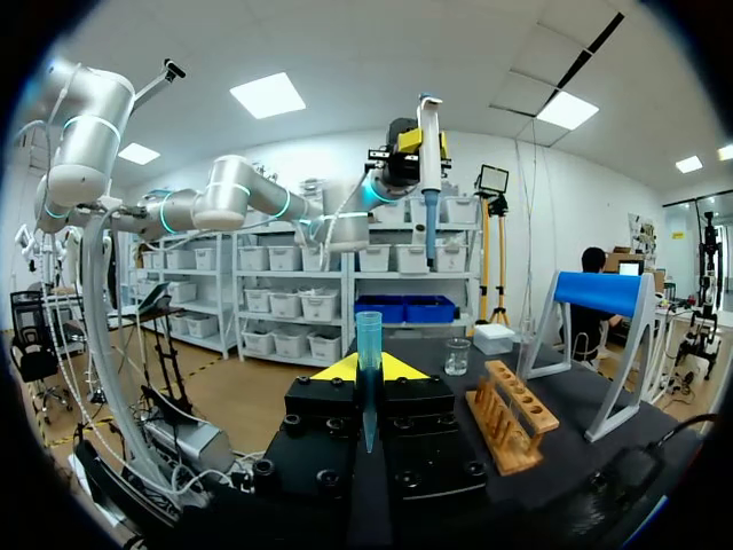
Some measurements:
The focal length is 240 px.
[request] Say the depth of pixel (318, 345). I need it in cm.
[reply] It's 213.2 centimeters away.
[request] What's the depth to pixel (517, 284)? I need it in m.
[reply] Looks like 2.402 meters.
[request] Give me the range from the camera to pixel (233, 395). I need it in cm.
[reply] That's 149.2 centimeters.
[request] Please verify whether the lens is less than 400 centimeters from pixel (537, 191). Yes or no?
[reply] yes
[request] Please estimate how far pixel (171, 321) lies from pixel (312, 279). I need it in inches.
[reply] Close to 84.1 inches.
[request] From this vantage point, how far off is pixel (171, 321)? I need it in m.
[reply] I'd say 2.348 meters.
